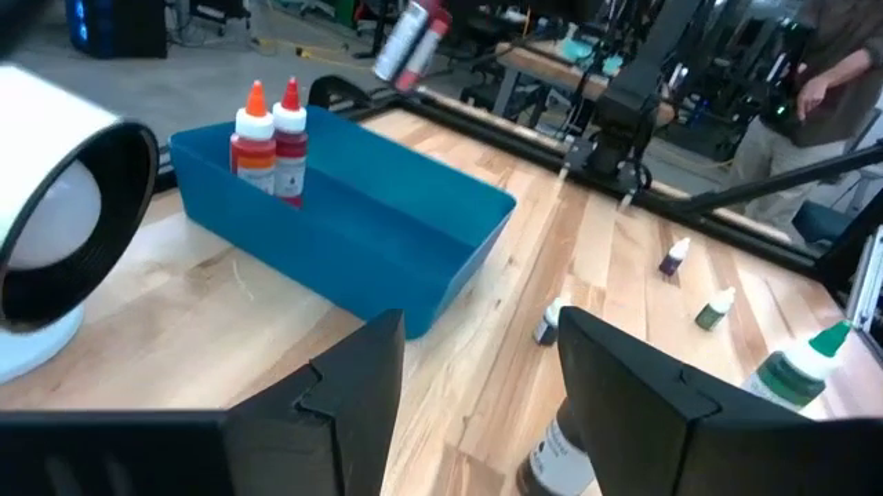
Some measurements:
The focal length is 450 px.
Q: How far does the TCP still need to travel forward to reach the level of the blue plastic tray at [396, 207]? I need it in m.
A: Roughly 0.379 m.
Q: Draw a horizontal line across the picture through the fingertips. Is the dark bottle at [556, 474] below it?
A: Yes.
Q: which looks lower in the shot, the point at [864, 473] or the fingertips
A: The point at [864, 473].
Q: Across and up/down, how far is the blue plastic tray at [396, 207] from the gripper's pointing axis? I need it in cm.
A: Left 6.4 cm; down 6.5 cm.
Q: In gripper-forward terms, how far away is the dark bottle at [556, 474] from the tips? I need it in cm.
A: Roughly 8.4 cm.
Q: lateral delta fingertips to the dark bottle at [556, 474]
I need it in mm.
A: Right 49 mm.
